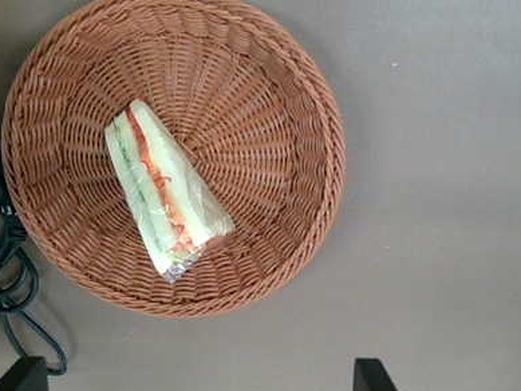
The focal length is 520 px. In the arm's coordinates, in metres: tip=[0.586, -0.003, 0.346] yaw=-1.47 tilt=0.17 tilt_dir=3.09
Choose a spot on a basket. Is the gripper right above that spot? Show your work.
Basket: pixel (273, 46)
Going straight down, the gripper lands at: (237, 137)
Offset right in the picture ≈ 0.032 m
Offset up in the picture ≈ 0.083 m
Picture right, in the arm's axes = (cos(yaw), sin(yaw)) = (cos(-1.47), sin(-1.47)) = (0.101, -0.995)
Picture up, in the arm's axes = (-sin(yaw), cos(yaw)) = (0.995, 0.101)
Move = offset right * picture right + offset up * picture up = 0.032 * (0.101, -0.995) + 0.083 * (0.995, 0.101) = (0.086, -0.023) m
New position = tip + move = (0.586, -0.003) + (0.086, -0.023) = (0.672, -0.026) m
Length of the move = sqrt(0.086^2 + (-0.023)^2) = 0.089 m
Lined up (within 0.02 m)? 0.089 >= 0.02, so no
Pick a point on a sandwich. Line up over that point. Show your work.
Sandwich: pixel (165, 190)
Going straight down, the gripper lands at: (237, 137)
Offset right in the picture ≈ -0.055 m
Offset up in the picture ≈ -0.025 m
Picture right, in the arm's axes = (cos(yaw), sin(yaw)) = (cos(-1.47), sin(-1.47)) = (0.101, -0.995)
Picture up, in the arm's axes = (-sin(yaw), cos(yaw)) = (0.995, 0.101)
Move = offset right * picture right + offset up * picture up = -0.055 * (0.101, -0.995) + (-0.025) * (0.995, 0.101) = (-0.030, 0.052) m
New position = tip + move = (0.586, -0.003) + (-0.030, 0.052) = (0.556, 0.049) m
Length of the move = sqrt((-0.030)^2 + 0.052^2) = 0.060 m
Lined up before the move (within 0.02 m)? 0.060 >= 0.02, so no
